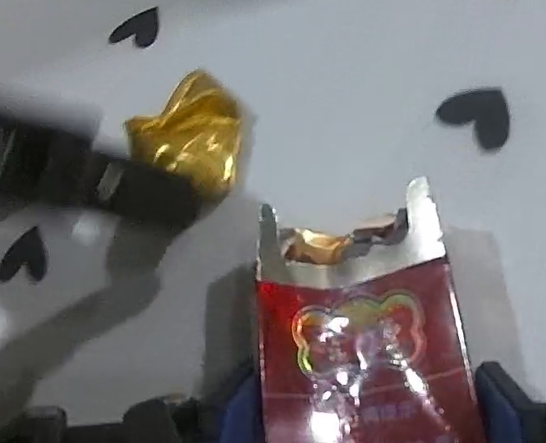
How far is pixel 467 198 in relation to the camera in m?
0.188

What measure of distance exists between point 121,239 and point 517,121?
0.477 ft

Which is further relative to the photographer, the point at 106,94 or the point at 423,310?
the point at 106,94

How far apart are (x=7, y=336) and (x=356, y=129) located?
0.149 meters

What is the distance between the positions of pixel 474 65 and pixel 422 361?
0.133m

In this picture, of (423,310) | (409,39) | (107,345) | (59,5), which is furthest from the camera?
(59,5)

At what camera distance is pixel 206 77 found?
0.754ft

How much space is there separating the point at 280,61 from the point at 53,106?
0.105 m

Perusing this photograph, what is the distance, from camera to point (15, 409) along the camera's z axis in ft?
0.641

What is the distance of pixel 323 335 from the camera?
0.128 m

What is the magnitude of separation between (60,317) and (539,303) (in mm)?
160

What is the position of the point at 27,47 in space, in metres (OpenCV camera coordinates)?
(-0.129, -0.087, 0.288)

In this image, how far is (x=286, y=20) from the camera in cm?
24.6

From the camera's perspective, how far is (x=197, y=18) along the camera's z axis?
26.1cm

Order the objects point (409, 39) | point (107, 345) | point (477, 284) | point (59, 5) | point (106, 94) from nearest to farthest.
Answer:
point (477, 284)
point (107, 345)
point (409, 39)
point (106, 94)
point (59, 5)

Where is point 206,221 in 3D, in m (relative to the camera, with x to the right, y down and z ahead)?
(-0.023, 0.000, 0.209)

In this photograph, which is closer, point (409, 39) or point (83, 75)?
point (409, 39)

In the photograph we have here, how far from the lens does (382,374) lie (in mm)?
121

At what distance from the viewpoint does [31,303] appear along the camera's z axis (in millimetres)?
214

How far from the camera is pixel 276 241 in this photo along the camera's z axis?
14.5 centimetres

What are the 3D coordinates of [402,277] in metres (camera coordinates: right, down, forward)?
(0.028, 0.012, 0.130)

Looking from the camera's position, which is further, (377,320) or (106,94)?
(106,94)
